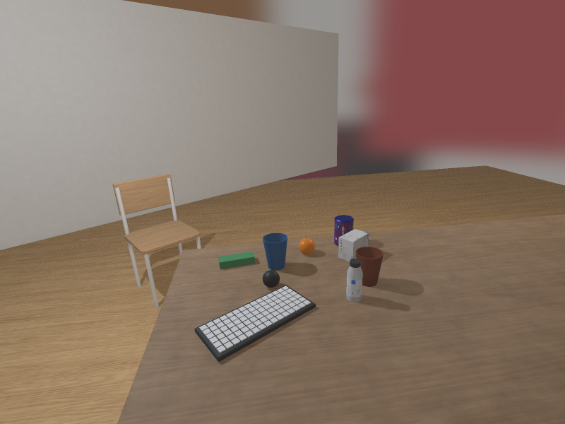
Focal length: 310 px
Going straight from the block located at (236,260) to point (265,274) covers 18.2 cm.
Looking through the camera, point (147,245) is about 215.3 cm away.
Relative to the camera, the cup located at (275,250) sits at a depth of 104.3 cm.
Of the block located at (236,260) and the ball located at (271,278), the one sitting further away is the block.
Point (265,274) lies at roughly 96.6 cm from the camera.
